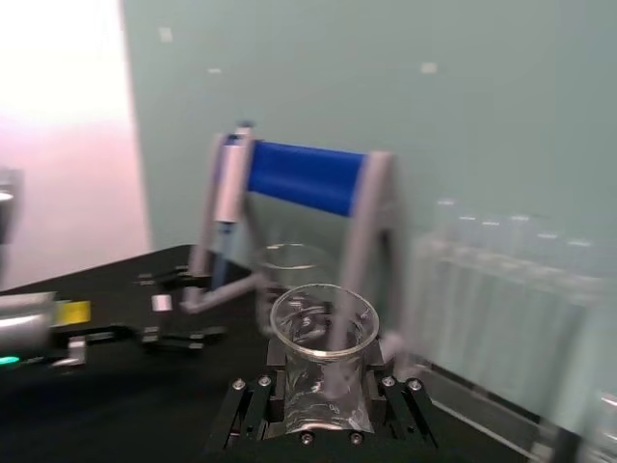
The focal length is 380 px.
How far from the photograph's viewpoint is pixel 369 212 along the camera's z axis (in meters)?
0.38

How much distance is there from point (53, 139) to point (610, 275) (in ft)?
3.25

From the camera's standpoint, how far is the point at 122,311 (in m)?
0.36

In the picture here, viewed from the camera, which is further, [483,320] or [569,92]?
[483,320]

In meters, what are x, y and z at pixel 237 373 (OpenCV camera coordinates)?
(-0.083, 0.173, 0.460)

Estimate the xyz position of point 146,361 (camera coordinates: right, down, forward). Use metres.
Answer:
(-0.202, 0.163, 0.476)

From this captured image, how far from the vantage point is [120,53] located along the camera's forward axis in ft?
2.83

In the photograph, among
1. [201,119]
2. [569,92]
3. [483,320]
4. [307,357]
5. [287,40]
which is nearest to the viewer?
[307,357]

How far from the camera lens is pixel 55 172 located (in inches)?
33.31

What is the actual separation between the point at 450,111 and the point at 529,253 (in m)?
0.17

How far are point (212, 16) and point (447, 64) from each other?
44.7 cm

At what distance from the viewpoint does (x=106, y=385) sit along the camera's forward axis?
0.43 metres

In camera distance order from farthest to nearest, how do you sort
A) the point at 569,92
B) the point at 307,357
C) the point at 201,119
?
the point at 201,119, the point at 569,92, the point at 307,357

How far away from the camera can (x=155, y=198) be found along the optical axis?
0.97m

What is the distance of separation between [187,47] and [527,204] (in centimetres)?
65.3

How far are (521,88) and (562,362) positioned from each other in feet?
0.90

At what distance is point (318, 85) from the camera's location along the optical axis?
0.53 meters

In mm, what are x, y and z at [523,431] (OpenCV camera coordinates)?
(221, 204, 384)

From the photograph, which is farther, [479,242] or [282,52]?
[282,52]

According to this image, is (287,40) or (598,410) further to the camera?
(287,40)

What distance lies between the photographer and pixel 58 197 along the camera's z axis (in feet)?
2.84

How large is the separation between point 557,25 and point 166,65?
2.336ft

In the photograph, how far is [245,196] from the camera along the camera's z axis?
58.7cm
